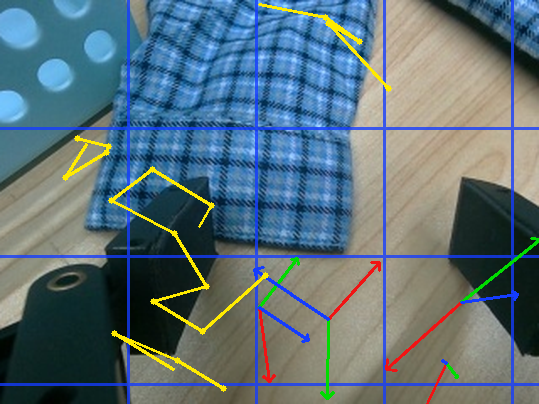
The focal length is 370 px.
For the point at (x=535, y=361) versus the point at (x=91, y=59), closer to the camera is the point at (x=535, y=361).
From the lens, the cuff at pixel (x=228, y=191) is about 11 centimeters away.
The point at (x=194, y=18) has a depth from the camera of 13 centimeters.
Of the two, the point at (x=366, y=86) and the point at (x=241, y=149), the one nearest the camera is the point at (x=241, y=149).
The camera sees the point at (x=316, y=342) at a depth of 9 centimeters.
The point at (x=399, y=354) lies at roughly 9 centimeters from the camera.
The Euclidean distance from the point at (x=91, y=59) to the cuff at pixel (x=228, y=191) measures 6 centimeters.
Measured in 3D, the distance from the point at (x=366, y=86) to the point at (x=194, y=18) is 6 centimeters.
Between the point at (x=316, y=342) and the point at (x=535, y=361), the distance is 6 centimeters.
